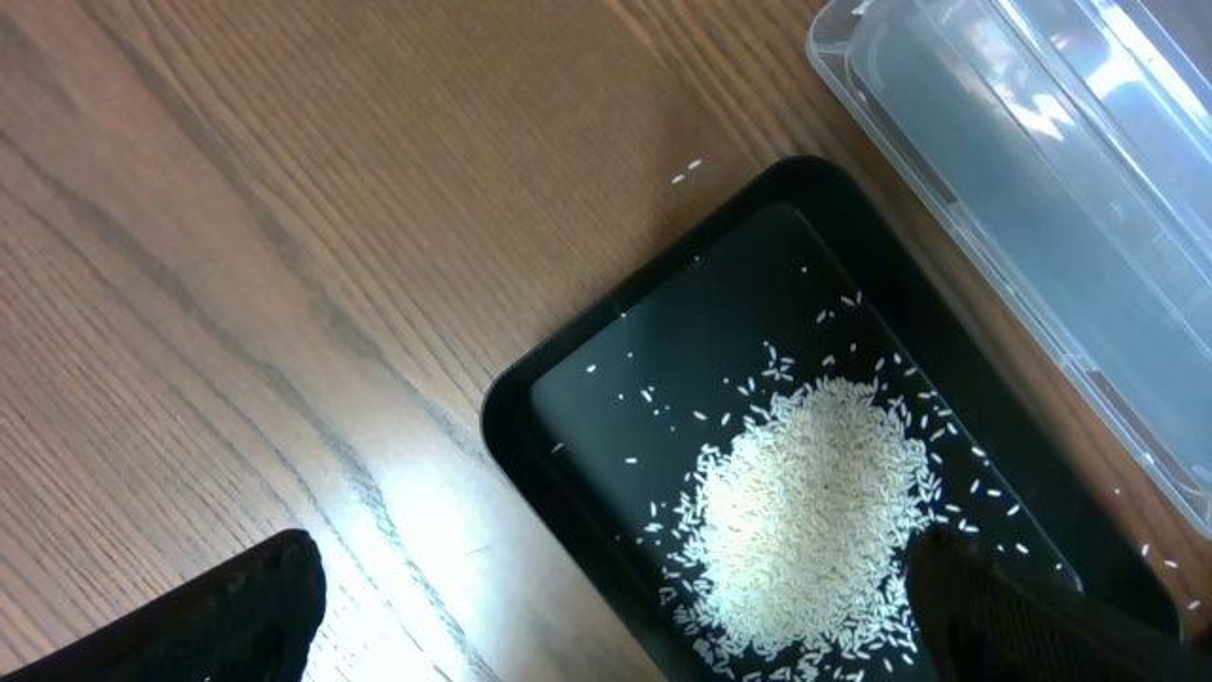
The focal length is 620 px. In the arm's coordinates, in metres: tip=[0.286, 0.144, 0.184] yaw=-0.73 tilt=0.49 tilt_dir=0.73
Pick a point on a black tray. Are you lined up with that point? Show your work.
Black tray: pixel (798, 247)
Going straight down, the gripper lands at: (583, 429)
Error right in the image ~ 0.101 m
Error up in the image ~ 0.086 m
Image right, in the arm's axes = (cos(yaw), sin(yaw)) = (cos(-0.73), sin(-0.73)) = (0.745, -0.667)
Image up, in the arm's axes = (-sin(yaw), cos(yaw)) = (0.667, 0.745)
Move = error right * image right + error up * image up = 0.101 * (0.745, -0.667) + 0.086 * (0.667, 0.745) = (0.133, -0.003) m
Goal = tip + move = (0.286, 0.144) + (0.133, -0.003) = (0.419, 0.141) m
Distance to move = sqrt(0.133**2 + (-0.003)**2) = 0.133 m
Lined up (within 0.02 m)? 0.133 >= 0.02, so no
